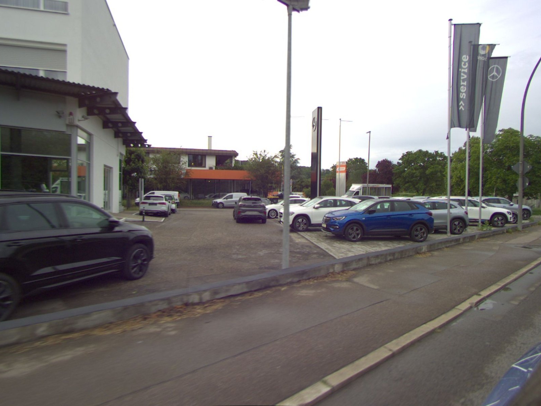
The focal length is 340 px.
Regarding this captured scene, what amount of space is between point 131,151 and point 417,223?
22695 mm

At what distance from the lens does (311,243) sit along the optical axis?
1244cm

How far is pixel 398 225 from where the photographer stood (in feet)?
43.4

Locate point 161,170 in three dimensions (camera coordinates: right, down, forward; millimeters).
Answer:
(-12896, -3710, 39133)

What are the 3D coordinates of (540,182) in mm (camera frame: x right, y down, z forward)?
(31504, -2304, 40939)

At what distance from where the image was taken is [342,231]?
1296 cm

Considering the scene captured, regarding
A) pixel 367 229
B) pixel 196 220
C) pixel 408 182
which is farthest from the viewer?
pixel 408 182

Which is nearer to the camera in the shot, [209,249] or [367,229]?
[209,249]

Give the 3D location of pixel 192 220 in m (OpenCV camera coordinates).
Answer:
(-4.45, 0.97, 18.93)

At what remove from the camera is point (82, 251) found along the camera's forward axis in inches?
199

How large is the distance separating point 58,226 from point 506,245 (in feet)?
40.5

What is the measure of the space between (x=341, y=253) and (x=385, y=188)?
4292 cm

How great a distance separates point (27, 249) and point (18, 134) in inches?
493

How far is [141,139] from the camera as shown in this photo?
23.3 meters

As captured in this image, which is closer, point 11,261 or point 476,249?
point 11,261

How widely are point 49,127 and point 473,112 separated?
17687 mm

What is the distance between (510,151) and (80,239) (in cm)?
4912

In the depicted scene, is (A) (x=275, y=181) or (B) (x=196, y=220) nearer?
(B) (x=196, y=220)

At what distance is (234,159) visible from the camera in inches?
1859

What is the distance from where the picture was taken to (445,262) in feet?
26.4

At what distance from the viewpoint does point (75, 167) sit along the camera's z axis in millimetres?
13256

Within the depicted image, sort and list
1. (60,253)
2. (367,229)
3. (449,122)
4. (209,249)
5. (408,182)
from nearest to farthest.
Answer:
(60,253), (209,249), (367,229), (449,122), (408,182)

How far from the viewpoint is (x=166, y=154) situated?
127 ft
